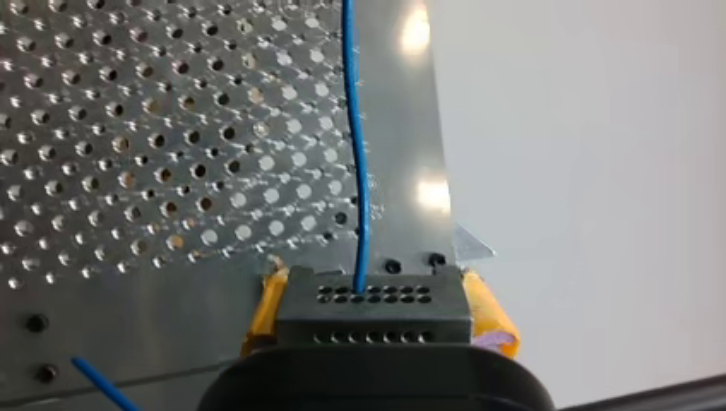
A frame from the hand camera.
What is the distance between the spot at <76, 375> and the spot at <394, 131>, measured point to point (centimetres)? Approximately 24.0 centimetres
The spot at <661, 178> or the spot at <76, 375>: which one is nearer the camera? The spot at <76, 375>
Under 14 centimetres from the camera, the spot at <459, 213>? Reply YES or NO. NO
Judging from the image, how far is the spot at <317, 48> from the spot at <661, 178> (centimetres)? Approximately 25.5 centimetres
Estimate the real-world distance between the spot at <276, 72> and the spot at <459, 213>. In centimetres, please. Approximately 15.3 centimetres
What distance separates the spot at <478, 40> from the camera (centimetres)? Approximately 33.3 centimetres
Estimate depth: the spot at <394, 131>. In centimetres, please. Approximately 32.4 centimetres
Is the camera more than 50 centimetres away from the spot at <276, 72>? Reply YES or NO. NO
